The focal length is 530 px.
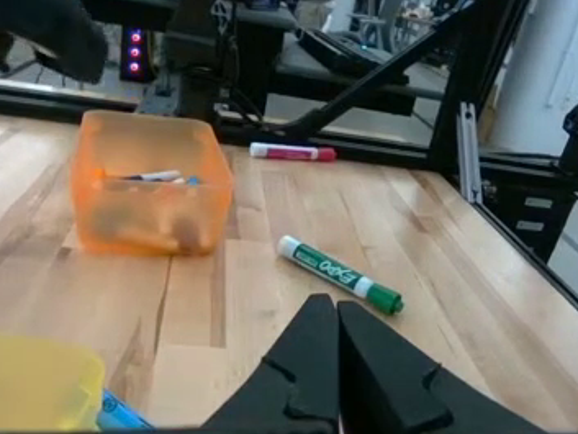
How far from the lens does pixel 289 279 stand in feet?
1.453

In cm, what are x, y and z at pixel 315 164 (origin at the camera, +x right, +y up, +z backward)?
(3.5, 6.9, -71.1)

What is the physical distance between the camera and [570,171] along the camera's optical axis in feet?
2.891

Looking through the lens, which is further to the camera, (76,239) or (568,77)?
(568,77)

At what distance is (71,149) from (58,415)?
0.429m

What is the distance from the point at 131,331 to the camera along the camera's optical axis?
340 millimetres

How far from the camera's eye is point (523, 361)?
38.8cm

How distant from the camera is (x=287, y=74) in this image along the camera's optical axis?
3.353 ft

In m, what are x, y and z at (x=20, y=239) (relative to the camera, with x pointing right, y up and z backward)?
(-0.215, -0.019, -0.424)

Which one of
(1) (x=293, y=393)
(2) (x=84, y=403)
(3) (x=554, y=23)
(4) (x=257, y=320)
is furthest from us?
(3) (x=554, y=23)

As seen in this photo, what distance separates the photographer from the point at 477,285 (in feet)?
1.598

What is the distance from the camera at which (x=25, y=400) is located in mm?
242

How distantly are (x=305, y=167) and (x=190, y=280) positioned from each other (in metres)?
0.319

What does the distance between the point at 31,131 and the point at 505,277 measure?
1.835ft

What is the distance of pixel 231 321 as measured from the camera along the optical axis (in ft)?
1.219

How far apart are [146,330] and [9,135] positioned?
1.297 ft

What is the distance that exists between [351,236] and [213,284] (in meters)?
0.175

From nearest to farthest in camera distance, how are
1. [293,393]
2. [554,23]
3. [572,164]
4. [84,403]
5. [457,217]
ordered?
[293,393] → [84,403] → [457,217] → [572,164] → [554,23]

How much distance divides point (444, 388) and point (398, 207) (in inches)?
22.58

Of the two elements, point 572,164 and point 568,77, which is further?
point 568,77

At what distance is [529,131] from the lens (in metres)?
3.490

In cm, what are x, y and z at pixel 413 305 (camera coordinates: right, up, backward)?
(10.3, -7.4, -43.7)

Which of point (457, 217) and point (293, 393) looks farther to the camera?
point (457, 217)
